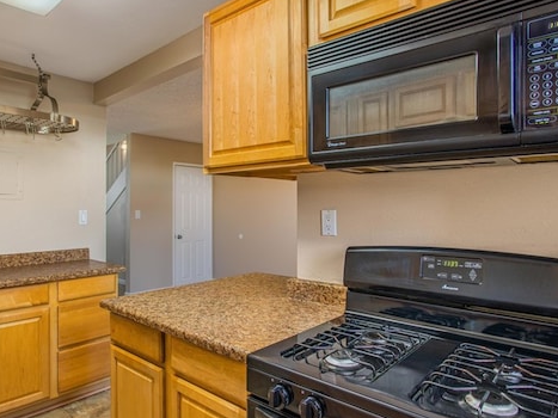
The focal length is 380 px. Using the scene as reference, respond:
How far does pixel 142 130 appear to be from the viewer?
4778 millimetres

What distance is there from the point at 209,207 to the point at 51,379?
3.90m

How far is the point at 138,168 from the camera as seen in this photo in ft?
16.3

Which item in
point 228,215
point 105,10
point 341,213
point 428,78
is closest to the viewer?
point 428,78

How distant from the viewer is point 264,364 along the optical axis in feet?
3.31

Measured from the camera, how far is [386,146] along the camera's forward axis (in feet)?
3.64

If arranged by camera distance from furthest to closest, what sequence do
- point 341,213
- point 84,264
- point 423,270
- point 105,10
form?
point 84,264
point 105,10
point 341,213
point 423,270

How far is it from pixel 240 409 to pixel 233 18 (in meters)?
1.43

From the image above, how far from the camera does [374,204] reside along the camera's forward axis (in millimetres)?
1553

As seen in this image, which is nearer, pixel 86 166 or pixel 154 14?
pixel 154 14

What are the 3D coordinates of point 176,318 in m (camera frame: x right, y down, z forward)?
(-0.37, 0.40, 1.34)

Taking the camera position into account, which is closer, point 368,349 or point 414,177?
point 368,349

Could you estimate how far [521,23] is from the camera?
93cm

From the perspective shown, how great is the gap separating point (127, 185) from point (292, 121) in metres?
4.12

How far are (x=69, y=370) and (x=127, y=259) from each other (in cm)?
265

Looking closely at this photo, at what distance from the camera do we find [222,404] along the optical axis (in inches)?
45.2

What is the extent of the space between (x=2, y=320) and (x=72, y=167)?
1.35 meters

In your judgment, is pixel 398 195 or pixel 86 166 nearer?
pixel 398 195

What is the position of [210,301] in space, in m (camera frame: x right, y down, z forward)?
(-0.29, 0.40, 1.59)

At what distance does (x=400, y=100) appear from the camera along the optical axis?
1098 mm

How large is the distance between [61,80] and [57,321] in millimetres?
1870

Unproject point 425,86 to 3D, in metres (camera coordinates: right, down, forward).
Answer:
(0.38, -0.32, 1.06)

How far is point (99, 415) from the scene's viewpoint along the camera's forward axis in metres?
2.24
